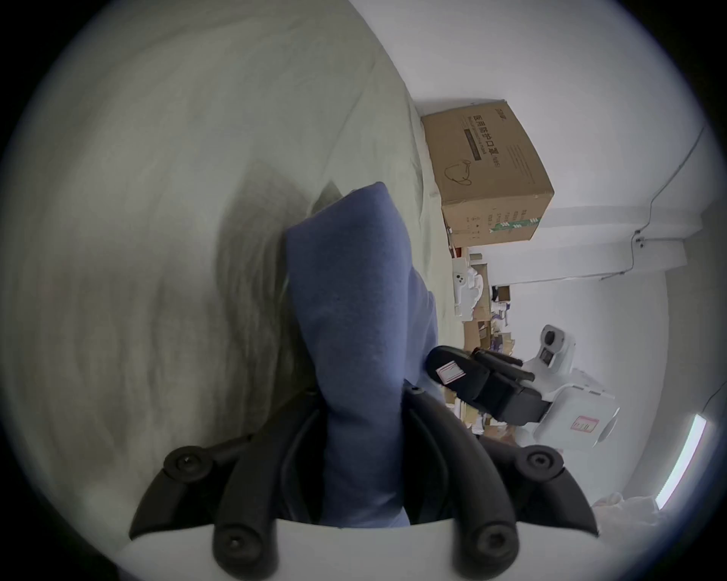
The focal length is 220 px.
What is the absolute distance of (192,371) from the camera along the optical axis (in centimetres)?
5.4

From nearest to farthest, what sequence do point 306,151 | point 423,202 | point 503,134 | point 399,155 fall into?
point 306,151 < point 399,155 < point 423,202 < point 503,134

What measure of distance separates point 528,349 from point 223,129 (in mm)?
3472

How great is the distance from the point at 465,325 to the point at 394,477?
1.754 metres

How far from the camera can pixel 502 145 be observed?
672mm

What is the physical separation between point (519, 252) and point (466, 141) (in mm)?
2424

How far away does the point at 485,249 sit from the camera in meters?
2.646

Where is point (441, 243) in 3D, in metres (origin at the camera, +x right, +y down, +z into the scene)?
(0.231, -0.143, 0.606)

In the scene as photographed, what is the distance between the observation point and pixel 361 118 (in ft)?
0.627

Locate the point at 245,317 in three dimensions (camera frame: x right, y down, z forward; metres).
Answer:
(-0.047, 0.010, 0.077)

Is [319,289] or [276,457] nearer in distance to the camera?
[276,457]

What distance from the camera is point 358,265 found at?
3.42 inches

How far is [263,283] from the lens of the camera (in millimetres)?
86

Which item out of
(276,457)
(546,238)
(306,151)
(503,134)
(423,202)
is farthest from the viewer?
(546,238)

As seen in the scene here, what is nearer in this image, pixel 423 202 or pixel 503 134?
pixel 423 202

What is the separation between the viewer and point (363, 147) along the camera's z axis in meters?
0.186

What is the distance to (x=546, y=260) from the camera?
2.303 metres

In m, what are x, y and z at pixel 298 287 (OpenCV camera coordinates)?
(-0.029, -0.002, 0.093)

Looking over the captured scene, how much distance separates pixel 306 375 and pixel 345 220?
7.9 cm

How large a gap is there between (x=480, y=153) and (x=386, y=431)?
1.050 meters

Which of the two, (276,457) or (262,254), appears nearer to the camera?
(276,457)

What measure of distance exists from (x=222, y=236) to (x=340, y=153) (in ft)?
0.405

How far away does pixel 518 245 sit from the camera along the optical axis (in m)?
2.447
